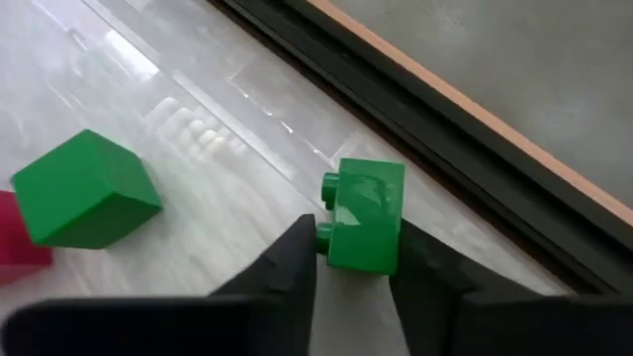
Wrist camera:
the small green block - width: 21 mm
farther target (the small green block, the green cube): the green cube
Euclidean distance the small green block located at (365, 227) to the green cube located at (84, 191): 100 mm
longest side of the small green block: 33 mm
